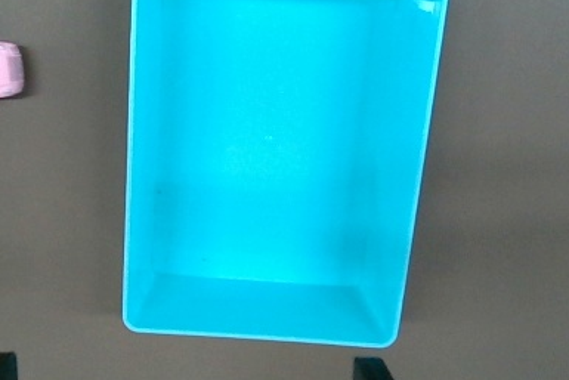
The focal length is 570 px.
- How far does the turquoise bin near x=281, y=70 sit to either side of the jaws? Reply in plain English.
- The side-to-side move that centers the gripper on the turquoise bin near x=281, y=70 is 0.064 meters to the right.
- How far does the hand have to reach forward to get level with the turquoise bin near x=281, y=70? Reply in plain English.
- The remaining forward travel before the fingers are even with the turquoise bin near x=281, y=70 is 0.383 meters.
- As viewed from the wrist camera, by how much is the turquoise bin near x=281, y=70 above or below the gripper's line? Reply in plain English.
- To line the gripper up with the turquoise bin near x=281, y=70 in its own frame, it must move 0.100 meters up.
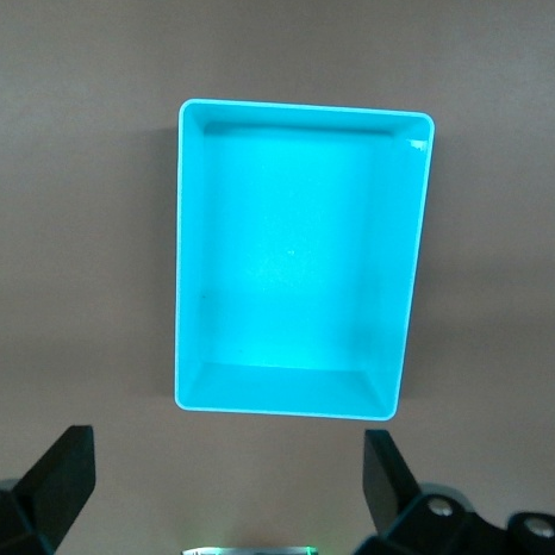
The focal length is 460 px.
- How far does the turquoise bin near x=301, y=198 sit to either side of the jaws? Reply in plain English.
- The side-to-side move that centers the gripper on the turquoise bin near x=301, y=198 is 0.058 meters to the right.
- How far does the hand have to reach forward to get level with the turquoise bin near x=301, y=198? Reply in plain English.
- The remaining forward travel before the fingers are even with the turquoise bin near x=301, y=198 is 0.384 meters.
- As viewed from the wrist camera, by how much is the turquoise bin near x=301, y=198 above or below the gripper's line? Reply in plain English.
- To line the gripper up with the turquoise bin near x=301, y=198 in its own frame, it must move 0.100 meters up.
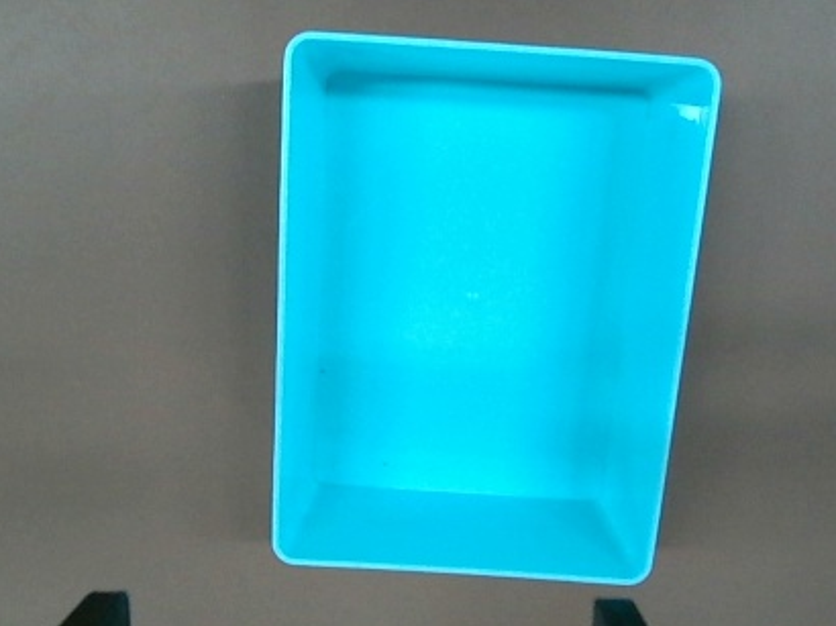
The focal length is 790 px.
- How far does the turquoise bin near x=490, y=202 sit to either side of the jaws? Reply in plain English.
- The side-to-side move that centers the gripper on the turquoise bin near x=490, y=202 is 0.061 meters to the right.
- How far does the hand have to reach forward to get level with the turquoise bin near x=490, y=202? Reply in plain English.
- The remaining forward travel before the fingers are even with the turquoise bin near x=490, y=202 is 0.383 meters.
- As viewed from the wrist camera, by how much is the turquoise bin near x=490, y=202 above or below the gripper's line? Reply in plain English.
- To line the gripper up with the turquoise bin near x=490, y=202 in its own frame, it must move 0.100 meters up.
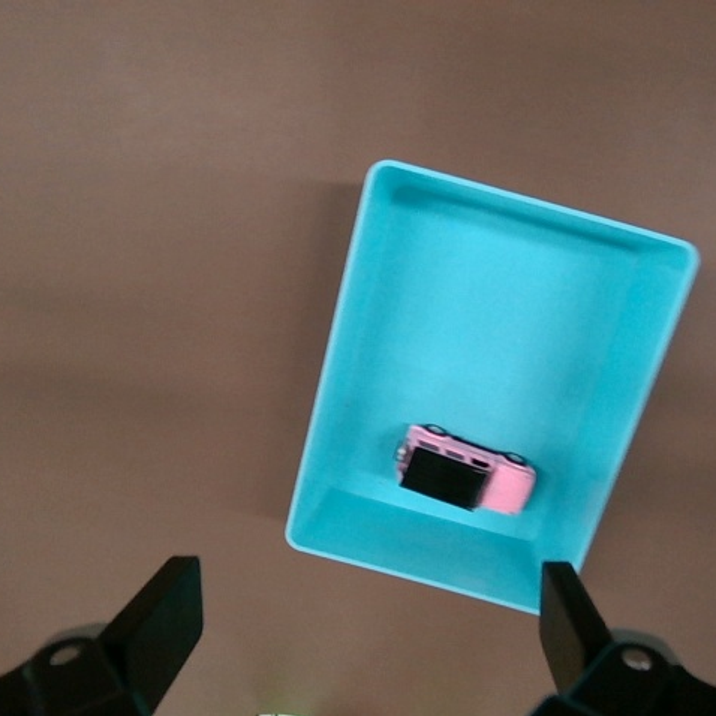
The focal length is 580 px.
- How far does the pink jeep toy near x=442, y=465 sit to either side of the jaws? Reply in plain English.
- The side-to-side move that centers the gripper on the pink jeep toy near x=442, y=465 is 0.039 meters to the right.
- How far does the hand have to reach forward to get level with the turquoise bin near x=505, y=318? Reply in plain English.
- The remaining forward travel before the fingers are even with the turquoise bin near x=505, y=318 is 0.356 meters.
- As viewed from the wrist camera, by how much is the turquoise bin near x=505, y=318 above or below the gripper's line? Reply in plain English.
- To line the gripper up with the turquoise bin near x=505, y=318 in its own frame, it must move 0.057 meters up.
